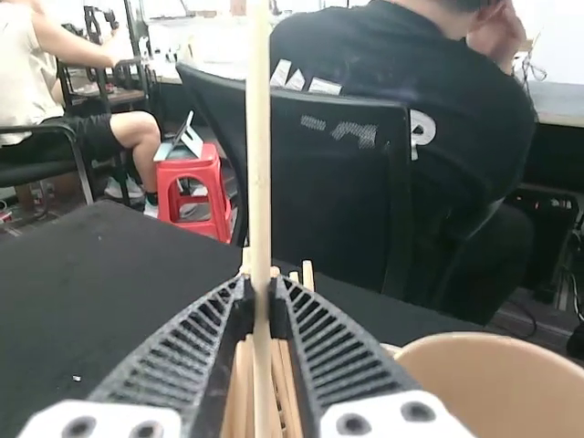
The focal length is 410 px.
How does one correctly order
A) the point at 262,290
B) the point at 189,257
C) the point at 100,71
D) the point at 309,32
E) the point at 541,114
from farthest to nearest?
the point at 100,71 → the point at 541,114 → the point at 309,32 → the point at 189,257 → the point at 262,290

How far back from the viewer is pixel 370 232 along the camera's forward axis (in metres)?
0.687

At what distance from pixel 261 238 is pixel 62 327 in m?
0.368

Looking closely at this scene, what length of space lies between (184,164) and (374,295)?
1.250 m

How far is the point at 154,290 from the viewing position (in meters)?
0.450

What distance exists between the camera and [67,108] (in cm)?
179.1

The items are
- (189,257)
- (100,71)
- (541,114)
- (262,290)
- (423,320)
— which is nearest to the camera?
(262,290)

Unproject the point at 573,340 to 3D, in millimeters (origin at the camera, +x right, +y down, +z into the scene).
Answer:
(800, 354, 1154)

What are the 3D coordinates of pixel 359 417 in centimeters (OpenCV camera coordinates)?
(1.3, 3.6, 7.4)

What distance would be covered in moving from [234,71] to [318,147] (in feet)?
5.036

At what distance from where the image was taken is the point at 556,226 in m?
1.319

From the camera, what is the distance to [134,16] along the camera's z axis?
1.961 metres

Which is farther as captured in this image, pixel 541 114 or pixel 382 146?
pixel 541 114

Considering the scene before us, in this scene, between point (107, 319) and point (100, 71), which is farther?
point (100, 71)

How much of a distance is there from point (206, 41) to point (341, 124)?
179.8 centimetres

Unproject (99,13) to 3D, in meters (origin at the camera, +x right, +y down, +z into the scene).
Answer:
(-0.786, -0.845, 1.750)

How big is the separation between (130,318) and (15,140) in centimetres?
142.4

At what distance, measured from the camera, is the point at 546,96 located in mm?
1295

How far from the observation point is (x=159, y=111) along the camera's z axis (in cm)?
199.3

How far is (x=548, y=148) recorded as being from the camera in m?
1.248

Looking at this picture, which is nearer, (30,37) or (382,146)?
(382,146)

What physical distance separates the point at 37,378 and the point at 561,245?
146.8 cm

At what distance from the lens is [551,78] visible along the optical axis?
5.028ft
